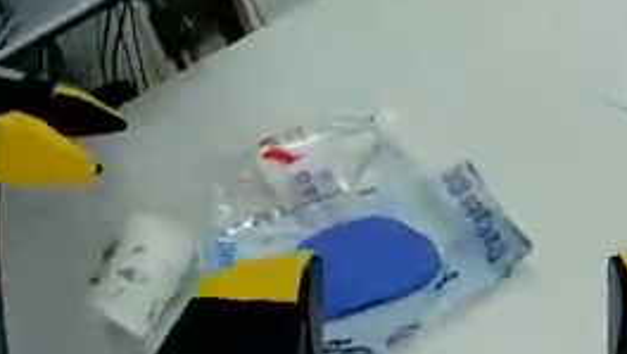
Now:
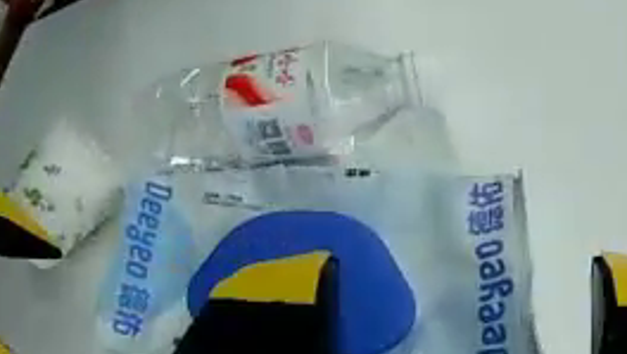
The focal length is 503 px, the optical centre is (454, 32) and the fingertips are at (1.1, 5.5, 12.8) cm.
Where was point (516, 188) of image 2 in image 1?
[470, 166]
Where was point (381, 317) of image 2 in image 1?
[416, 262]
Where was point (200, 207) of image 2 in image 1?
[262, 248]
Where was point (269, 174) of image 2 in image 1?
[306, 212]
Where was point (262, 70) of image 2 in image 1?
[285, 141]
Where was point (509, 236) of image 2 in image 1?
[476, 189]
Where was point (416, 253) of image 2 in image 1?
[425, 220]
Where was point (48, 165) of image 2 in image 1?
[135, 246]
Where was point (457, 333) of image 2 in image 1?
[469, 249]
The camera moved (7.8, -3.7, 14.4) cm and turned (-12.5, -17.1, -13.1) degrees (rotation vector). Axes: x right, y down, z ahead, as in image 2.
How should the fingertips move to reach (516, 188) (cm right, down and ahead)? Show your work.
Match in image 1: (470, 166)
Lens distortion: small
Without the rotation = (470, 166) rotated by (12.5, 17.1, 13.1) degrees = (603, 74)
Parallax in y = 74 − 188 = -114 px
Pixels from centre = 74 − 32 = 42 px
Depth = (focal length × move down − pixels from centre × move ahead) ÷ parallax = (503 × (-3.7) − 42 × 14.4) ÷ (-114) = (-1861.1 − 604.8) ÷ (-114) = -2465.9 ÷ (-114) = 21.6 cm
Right of the camera ≈ 2.8 cm
Down from the camera ≈ 7.0 cm
Offset = (right, down, depth) − fingertips = (2.8, 7.0, 21.6) − (1.1, 5.5, 12.8) = (1.7, 1.5, 8.8) cm
If I closed now, would that point be between the fingertips? no
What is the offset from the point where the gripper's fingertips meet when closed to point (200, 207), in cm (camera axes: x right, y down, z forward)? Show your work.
Match in image 1: (262, 248)
Lens distortion: large, but it mostly cancels out here
Without the rotation = (262, 248) rotated by (12.5, 17.1, 13.1) degrees = (400, 91)
Parallax in x = 400 − 200 = 200 px
Pixels from centre = 400 − 454 = -54 px
Depth = (focal length × move right − pixels from centre × move ahead) ÷ parallax = (503 × 7.8 − (-54) × 14.4) ÷ 200 = (3923.4 − (-777.6)) ÷ 200 = 4701 ÷ 200 = 23.5 cm
Right of the camera ≈ -13.8 cm
Down from the camera ≈ 9.5 cm
Offset = (right, down, depth) − fingertips = (-13.8, 9.5, 23.5) − (1.1, 5.5, 12.8) = (-14.9, 4.0, 10.7) cm
If I closed now, would that point be between the fingertips? no
